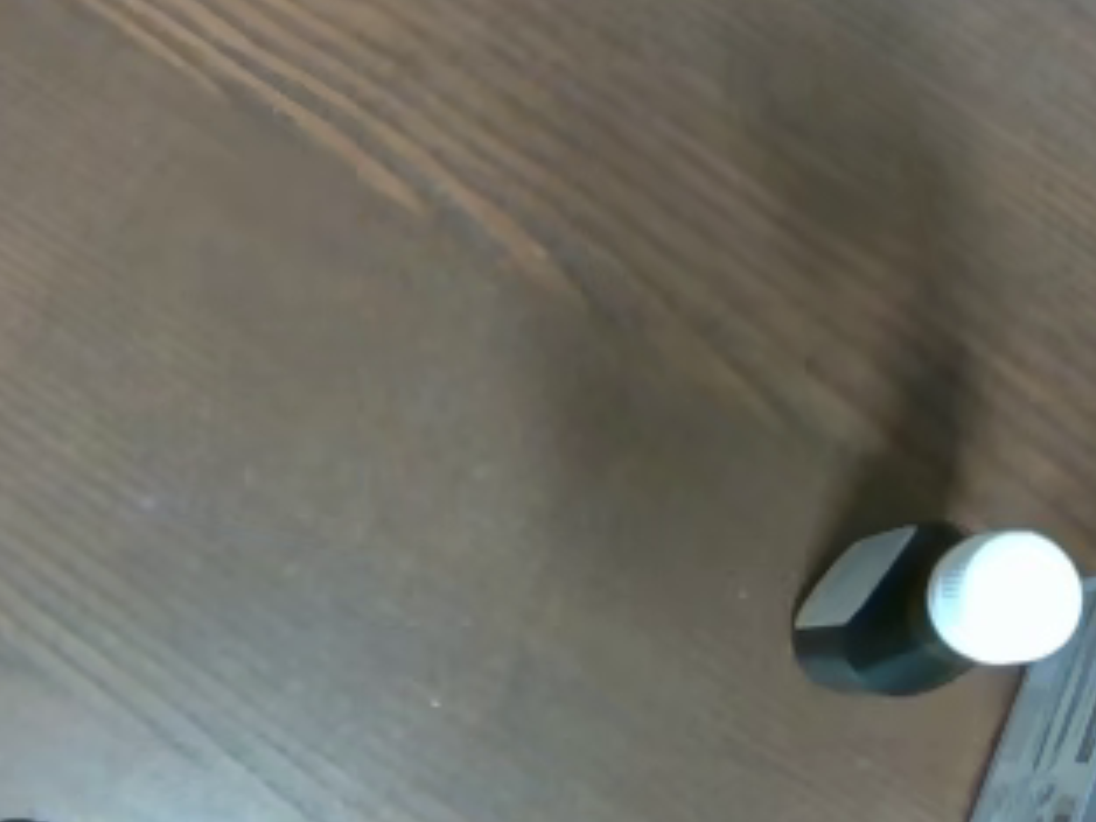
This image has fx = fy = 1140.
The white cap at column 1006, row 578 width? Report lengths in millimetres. Around 33 millimetres.
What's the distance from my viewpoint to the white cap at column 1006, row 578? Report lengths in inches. Around 10.1 inches.
